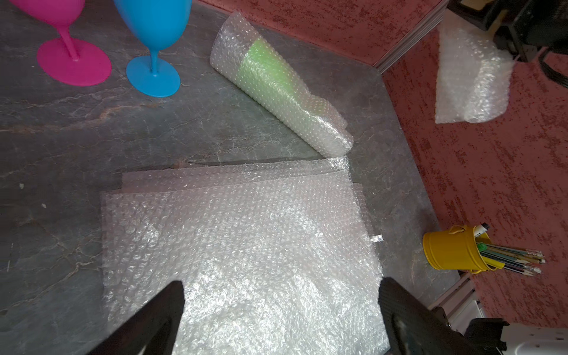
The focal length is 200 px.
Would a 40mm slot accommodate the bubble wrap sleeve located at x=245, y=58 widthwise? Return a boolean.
false
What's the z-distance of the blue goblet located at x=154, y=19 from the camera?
Roughly 0.217m from the viewpoint.
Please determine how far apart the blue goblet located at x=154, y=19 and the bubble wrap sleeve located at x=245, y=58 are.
~0.148m
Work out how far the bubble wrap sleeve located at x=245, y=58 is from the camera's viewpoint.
Estimated at 0.340m.
